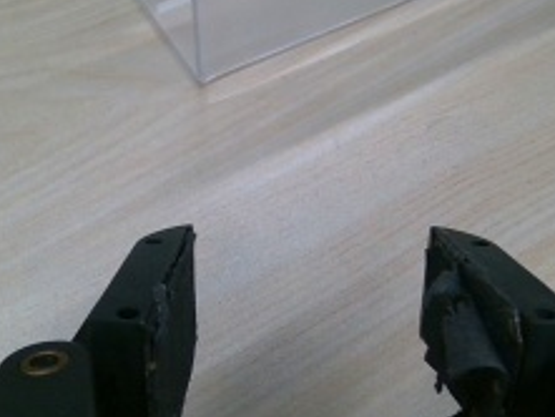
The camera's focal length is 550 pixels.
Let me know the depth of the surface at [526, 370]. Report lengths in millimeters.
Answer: 71 millimeters or so.
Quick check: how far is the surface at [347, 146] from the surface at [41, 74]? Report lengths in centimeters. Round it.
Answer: approx 10 centimeters
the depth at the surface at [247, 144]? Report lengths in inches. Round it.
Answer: Its depth is about 6 inches.
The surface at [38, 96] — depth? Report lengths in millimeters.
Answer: Approximately 166 millimeters.
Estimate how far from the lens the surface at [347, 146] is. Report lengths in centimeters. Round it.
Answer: 16 centimeters from the camera.
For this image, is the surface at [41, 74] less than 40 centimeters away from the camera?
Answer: yes
